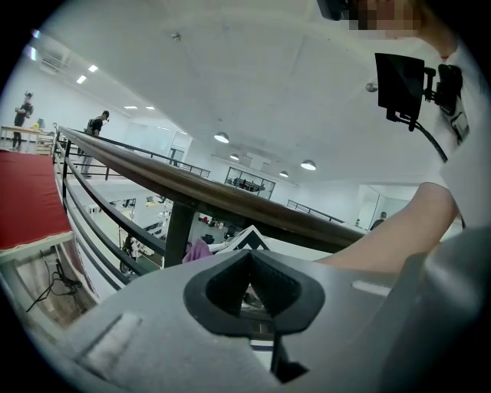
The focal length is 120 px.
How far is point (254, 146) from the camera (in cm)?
617.0
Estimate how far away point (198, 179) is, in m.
0.243
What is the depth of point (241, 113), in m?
3.710
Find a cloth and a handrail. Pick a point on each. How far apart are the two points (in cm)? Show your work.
Cloth: pixel (200, 250), depth ~ 24.7 cm
Handrail: pixel (207, 196), depth ~ 23.9 cm
Difference in the image plane ~ 13.1 cm
Depth difference = 24.7 - 23.9 = 0.8 cm
Distance = sqrt(difference in the image plane**2 + depth difference**2) = sqrt(13.1**2 + 0.8**2) = 13.1 cm
